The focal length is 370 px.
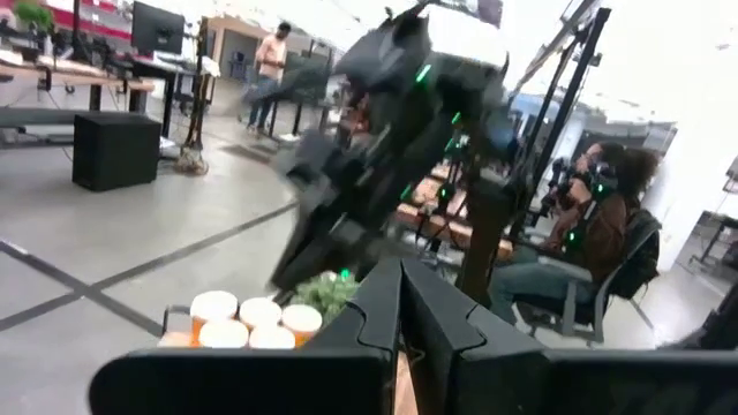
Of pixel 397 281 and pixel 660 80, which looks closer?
pixel 397 281

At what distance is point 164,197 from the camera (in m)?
3.203

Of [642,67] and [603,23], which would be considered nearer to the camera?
[603,23]

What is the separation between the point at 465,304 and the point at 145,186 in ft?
12.594

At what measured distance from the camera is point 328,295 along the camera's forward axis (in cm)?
63.6

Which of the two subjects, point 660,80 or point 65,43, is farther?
point 660,80

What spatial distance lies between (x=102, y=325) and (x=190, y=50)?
11.619 ft

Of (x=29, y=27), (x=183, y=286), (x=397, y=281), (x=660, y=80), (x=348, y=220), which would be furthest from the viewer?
(x=660, y=80)

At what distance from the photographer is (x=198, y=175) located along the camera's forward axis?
3.921 metres

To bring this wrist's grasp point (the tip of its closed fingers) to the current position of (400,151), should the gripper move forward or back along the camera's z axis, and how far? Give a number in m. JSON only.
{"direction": "forward", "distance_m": 0.167}

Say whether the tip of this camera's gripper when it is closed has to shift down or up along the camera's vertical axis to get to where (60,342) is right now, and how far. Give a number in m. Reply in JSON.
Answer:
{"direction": "down", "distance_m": 0.540}

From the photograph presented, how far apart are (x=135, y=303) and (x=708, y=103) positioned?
18.512ft

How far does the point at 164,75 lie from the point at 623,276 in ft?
13.454

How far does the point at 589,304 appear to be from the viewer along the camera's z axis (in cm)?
168.0

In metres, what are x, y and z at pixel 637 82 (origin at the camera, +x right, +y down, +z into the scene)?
(3.123, -1.507, 4.332)

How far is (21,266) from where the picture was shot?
1936mm

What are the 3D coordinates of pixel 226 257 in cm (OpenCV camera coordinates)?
(-99.9, 32.4, 257.7)

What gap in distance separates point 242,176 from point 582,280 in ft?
11.792

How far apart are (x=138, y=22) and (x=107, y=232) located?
7.064ft

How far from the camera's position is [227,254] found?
8.637ft

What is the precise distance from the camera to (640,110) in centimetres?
437.7

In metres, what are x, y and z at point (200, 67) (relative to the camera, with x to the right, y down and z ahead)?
(-1.955, -1.640, 4.239)

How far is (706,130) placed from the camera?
4.121 meters

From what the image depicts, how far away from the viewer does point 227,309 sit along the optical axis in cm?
39.6

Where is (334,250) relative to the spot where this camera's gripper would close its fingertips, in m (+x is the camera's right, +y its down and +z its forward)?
(-0.036, 0.010, 0.159)

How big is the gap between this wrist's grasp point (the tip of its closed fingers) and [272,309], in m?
0.345

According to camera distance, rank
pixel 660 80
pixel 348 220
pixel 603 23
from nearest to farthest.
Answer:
pixel 348 220, pixel 603 23, pixel 660 80
